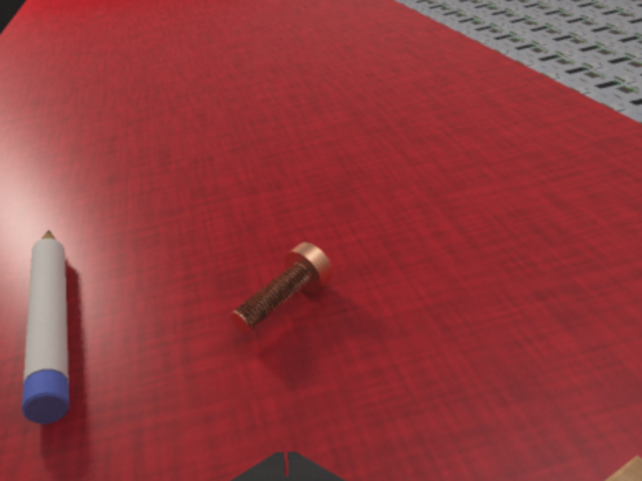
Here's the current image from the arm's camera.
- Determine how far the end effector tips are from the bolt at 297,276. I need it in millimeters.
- around 108 millimeters
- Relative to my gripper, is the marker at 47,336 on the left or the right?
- left
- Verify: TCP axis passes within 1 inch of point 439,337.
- no
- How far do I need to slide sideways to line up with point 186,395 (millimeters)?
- 41 millimeters left
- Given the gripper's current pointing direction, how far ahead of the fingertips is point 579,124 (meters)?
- around 0.203 meters
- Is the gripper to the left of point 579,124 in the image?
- yes
